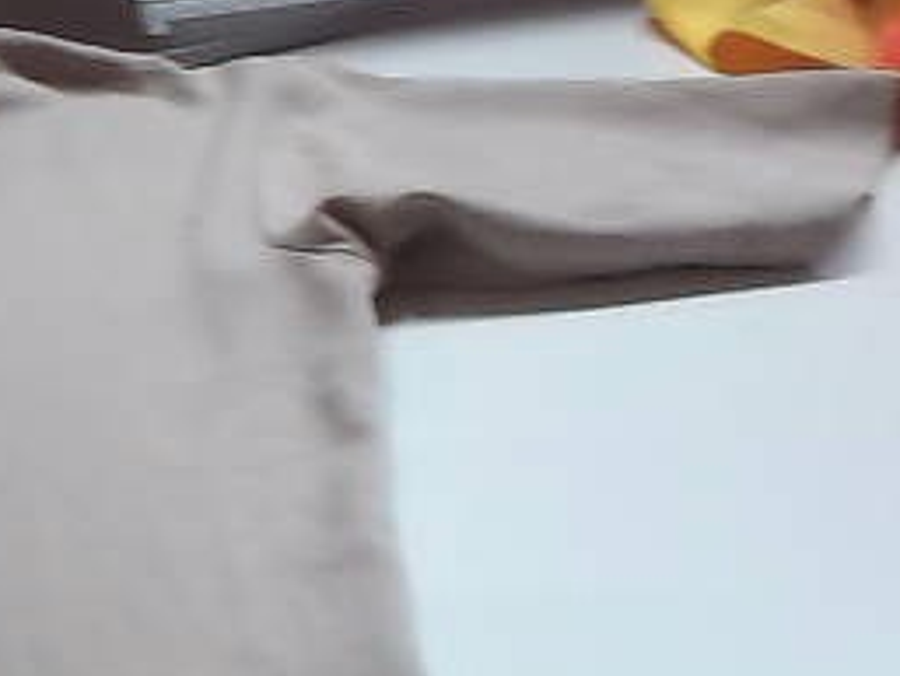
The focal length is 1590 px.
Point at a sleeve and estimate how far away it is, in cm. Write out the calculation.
Pixel: (618, 169)
Endpoints: (269, 178), (871, 190)
Apparent span = sqrt((871 - 269)^2 + (190 - 178)^2) = 602 px
Actual span ≈ 20.6 cm
Depth = focal length * actual span / apparent span = 1590 * 20.6 / 602 = 54.4 cm
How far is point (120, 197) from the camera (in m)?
0.574
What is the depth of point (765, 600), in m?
0.351
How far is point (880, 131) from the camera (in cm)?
55.5
